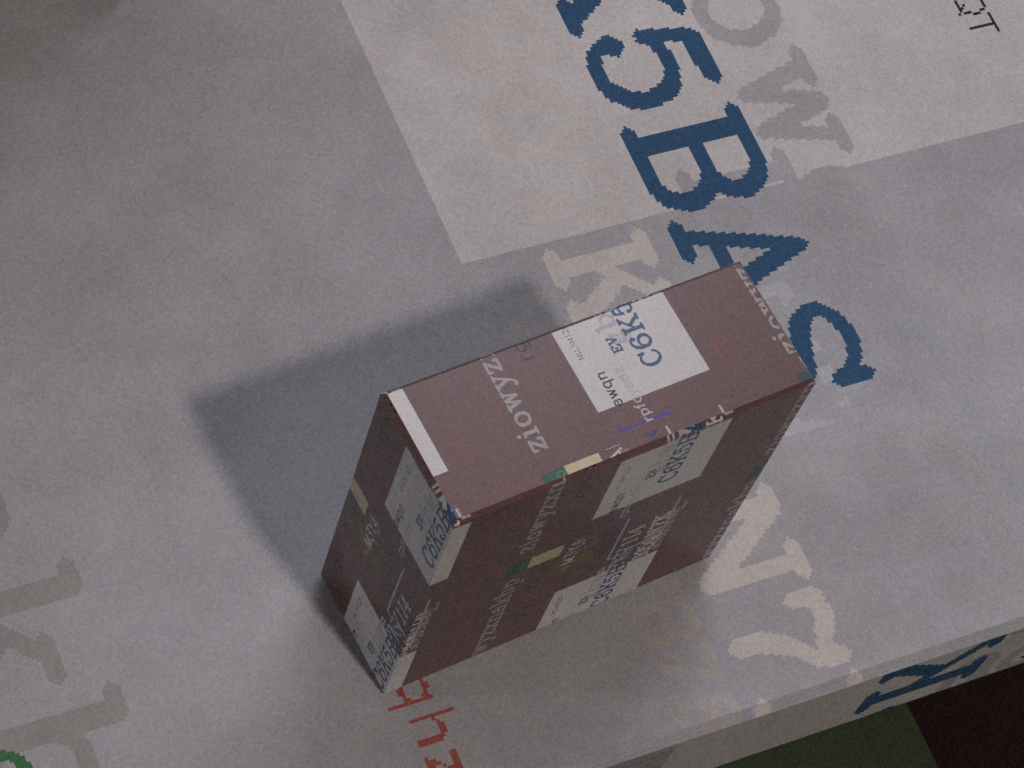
Q1. Which of point x=806, y=378 and point x=757, y=486 is the camera farther from?
A1. Point x=757, y=486.

Q2. Check whether the distance from the camera to point x=365, y=571 is below 30 cm.
A2. No.

Q3. How far is the box at pixel x=559, y=472 from me, looking through this camera?
A3. Around 47.5 cm.

Q4. What is the depth value of point x=662, y=447?
A4. Around 48.6 cm.

Q5. What is the direct line distance between point x=365, y=571 and the box at pixel x=559, y=472?
A5. Around 5.8 cm.

Q6. Tell me the distance from the camera to point x=626, y=625.
A6. Around 54.9 cm.

Q7. Please give distance of point x=662, y=447 from point x=269, y=604.
A7. Around 9.6 cm.

